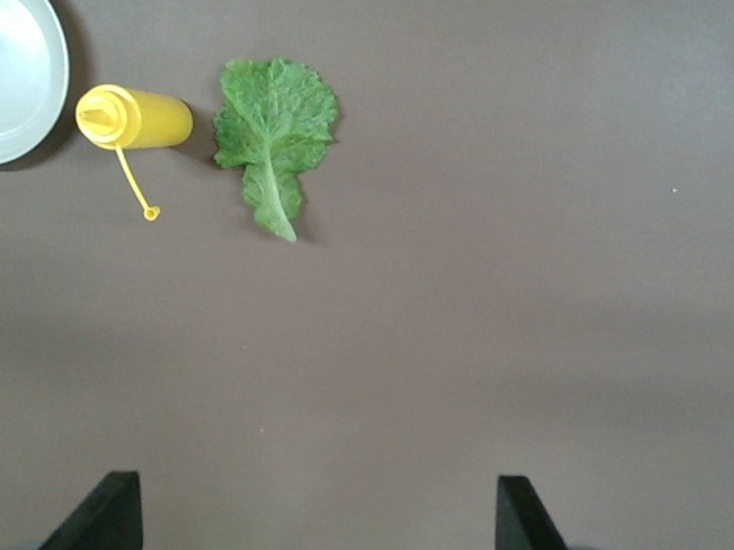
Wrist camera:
Less than 300 mm between the lens and point (490,245)? No.
Compute the depth of the lettuce at (275,126) in camera coordinates. (Unit: mm) Roughly is fine. Reply in plain English. From the viewpoint of this photo, the lettuce at (275,126) is 566 mm away.
Tell me the distance from the viewpoint to point (220,229). (Unit: mm) Roughly is fine. Reply in plain English. From where the picture was taken, point (220,229) is about 613 mm away.
